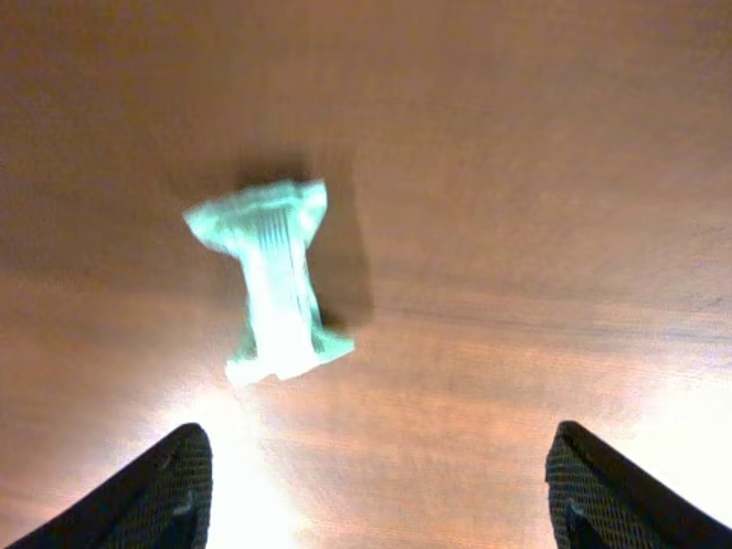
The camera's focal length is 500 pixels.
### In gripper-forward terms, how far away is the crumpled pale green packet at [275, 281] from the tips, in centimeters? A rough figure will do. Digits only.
17

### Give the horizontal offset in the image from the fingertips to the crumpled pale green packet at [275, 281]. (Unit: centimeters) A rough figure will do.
7 to the left

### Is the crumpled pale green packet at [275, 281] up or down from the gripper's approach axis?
down

